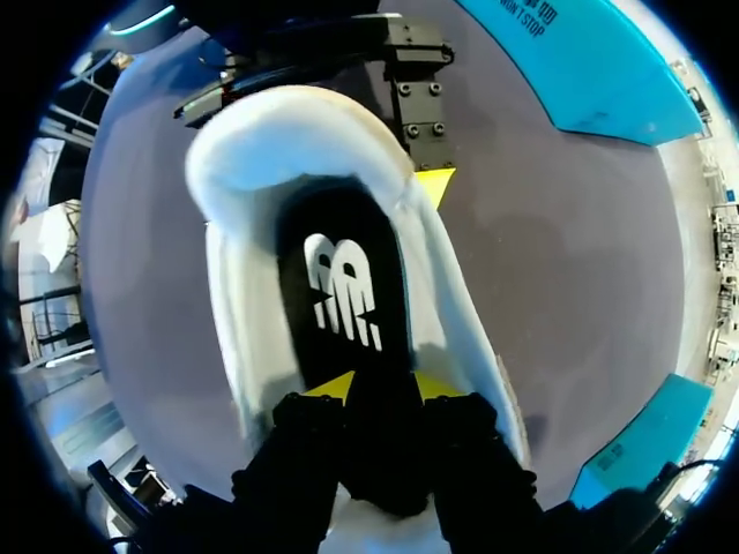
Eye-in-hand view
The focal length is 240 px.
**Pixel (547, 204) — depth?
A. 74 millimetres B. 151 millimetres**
B.

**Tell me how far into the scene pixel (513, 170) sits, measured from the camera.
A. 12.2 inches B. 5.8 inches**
B.

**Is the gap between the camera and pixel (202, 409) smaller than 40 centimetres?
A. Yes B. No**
A.

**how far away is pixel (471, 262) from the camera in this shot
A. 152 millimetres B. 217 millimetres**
A.

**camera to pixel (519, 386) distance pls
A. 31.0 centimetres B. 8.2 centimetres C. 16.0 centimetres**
C.

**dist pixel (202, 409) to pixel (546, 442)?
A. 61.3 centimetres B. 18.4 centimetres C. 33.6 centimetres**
C.

